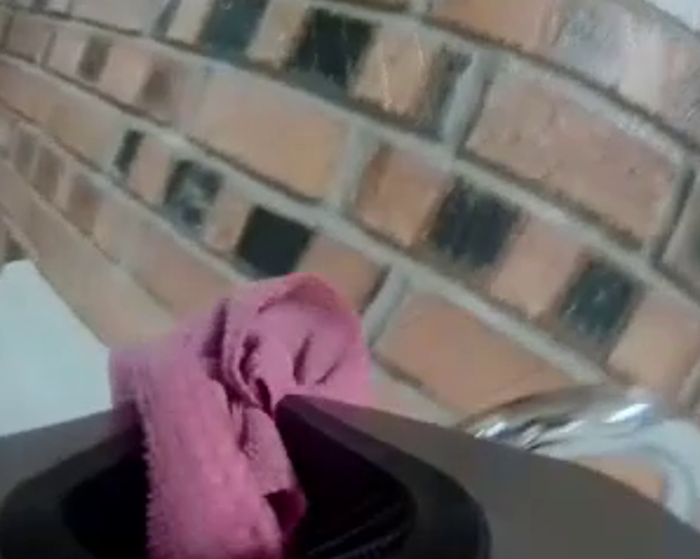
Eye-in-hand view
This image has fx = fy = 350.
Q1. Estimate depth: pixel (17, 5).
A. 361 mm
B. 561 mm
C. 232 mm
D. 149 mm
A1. C

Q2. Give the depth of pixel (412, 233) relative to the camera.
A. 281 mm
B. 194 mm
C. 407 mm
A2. B

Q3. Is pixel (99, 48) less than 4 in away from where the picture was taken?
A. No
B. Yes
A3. A

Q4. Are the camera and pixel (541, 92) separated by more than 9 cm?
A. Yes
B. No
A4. A

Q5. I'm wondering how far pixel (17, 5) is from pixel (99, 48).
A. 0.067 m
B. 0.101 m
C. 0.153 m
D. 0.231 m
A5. D

